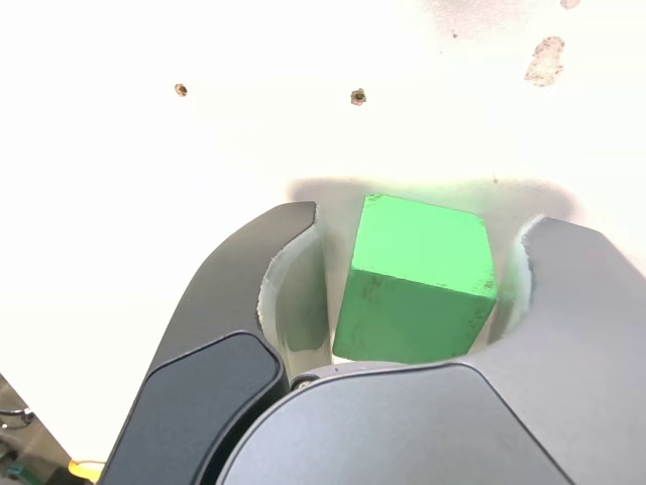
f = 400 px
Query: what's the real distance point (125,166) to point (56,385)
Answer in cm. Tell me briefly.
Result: Going straight from point (125,166) to point (56,385) covers 22.6 cm.
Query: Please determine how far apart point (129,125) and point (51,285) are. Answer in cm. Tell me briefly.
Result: Going straight from point (129,125) to point (51,285) covers 12.5 cm.
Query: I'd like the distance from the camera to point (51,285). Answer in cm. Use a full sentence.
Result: The distance from the camera to point (51,285) comes out to 21.4 cm.
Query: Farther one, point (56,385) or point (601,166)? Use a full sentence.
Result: Of point (56,385) and point (601,166), the one farther from the camera is point (56,385).
